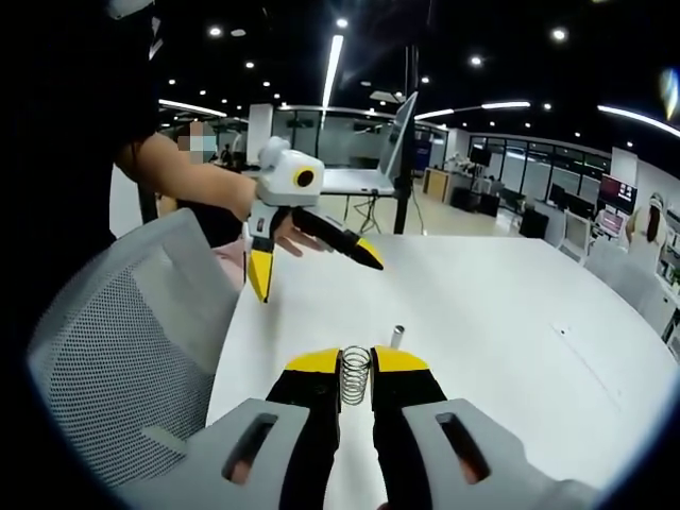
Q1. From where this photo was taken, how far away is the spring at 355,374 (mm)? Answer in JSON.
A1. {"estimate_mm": 112}

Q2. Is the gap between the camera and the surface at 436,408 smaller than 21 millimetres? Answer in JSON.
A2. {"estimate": false}

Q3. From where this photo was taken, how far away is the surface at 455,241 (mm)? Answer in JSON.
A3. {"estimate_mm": 674}

